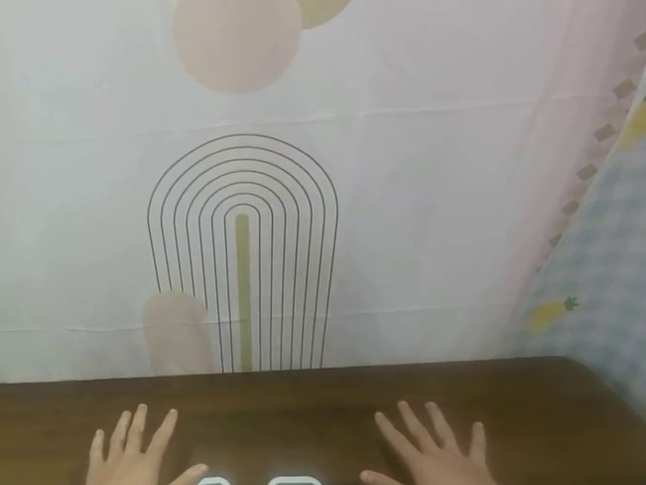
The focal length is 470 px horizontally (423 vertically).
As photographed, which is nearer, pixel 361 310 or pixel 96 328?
pixel 96 328

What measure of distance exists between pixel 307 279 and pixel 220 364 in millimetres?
214

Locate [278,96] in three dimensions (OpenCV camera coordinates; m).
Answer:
(-0.050, -0.172, 0.530)

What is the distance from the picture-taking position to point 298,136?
22.00 inches

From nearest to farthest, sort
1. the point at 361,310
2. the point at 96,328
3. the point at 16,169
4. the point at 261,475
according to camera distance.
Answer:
the point at 16,169
the point at 261,475
the point at 96,328
the point at 361,310

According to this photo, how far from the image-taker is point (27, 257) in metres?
0.55

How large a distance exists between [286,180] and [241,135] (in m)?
0.08

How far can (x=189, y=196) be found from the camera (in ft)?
1.86

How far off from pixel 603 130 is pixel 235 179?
42.9cm

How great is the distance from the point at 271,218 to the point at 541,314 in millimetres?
460

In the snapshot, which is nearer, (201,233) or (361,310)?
(201,233)

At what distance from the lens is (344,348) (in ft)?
2.49

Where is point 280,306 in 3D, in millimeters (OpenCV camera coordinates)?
(-61, 103, 694)

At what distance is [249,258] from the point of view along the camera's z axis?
2.099 feet

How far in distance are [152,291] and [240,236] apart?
0.15m

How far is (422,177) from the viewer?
627 millimetres

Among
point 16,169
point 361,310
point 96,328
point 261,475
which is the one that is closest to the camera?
point 16,169

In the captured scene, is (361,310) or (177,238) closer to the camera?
(177,238)

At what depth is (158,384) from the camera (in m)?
0.69

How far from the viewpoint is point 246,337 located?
70.7 centimetres

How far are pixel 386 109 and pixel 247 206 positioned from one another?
19.6 centimetres

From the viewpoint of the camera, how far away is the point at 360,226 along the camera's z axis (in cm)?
64.4

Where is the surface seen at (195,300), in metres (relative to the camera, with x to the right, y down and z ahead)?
(-0.177, 0.089, 0.647)
